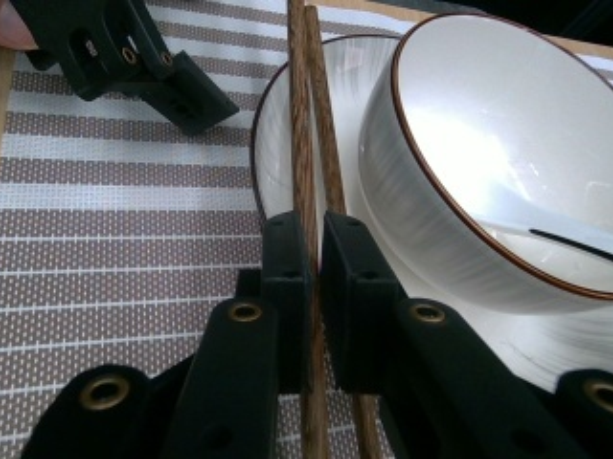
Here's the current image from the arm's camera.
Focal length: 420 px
Estimate the camera's range to the plate near (271, 173).
Its depth is about 165 mm.

Of pixel (110, 77) and the bowl near (525, 152), which has the smaller depth?
Pixel (110, 77) is the nearer one.

I need to know which of pixel (422, 33) and pixel (4, 337) is farther from the camera.
The more distant is pixel (422, 33).

